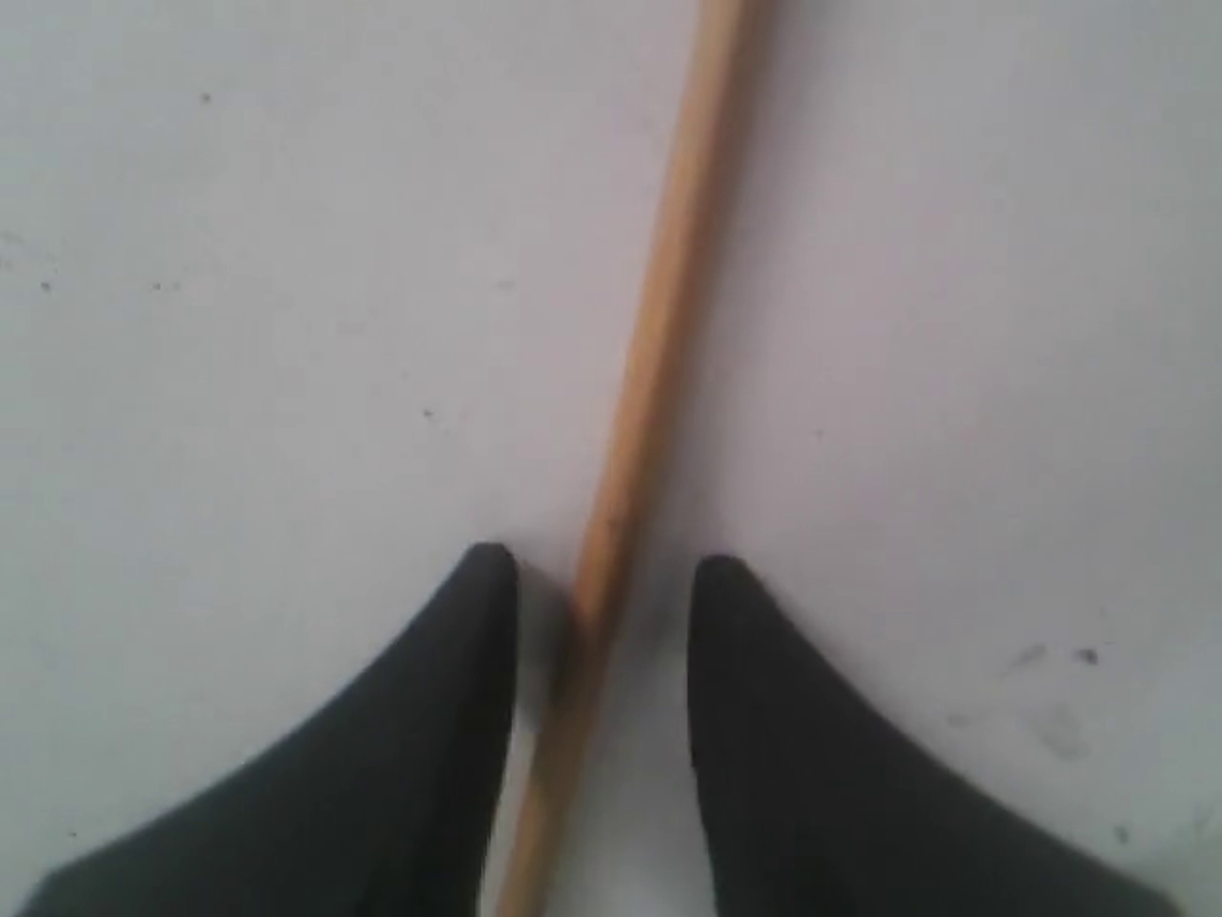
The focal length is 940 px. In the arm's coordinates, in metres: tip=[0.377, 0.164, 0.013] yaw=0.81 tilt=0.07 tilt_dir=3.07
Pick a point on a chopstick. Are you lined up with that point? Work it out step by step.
Chopstick: at (659, 344)
Spot straight below the gripper: (606, 641)
Offset right in the picture ≈ 0.006 m
Offset up in the picture ≈ 0.040 m
Picture right, in the arm's axes = (cos(yaw), sin(yaw)) = (cos(0.81), sin(0.81)) = (0.689, 0.724)
Picture up, in the arm's axes = (-sin(yaw), cos(yaw)) = (-0.724, 0.689)
Move = offset right · picture right + offset up · picture up = 0.006 · (0.689, 0.724) + 0.040 · (-0.724, 0.689) = (-0.025, 0.032) m
Target = tip + move = (0.377, 0.164) + (-0.025, 0.032) = (0.352, 0.196) m
Distance to move = √((-0.025)² + 0.032²) = 0.041 m
Lined up (within 0.02 m)? 0.041 ≥ 0.02, so no
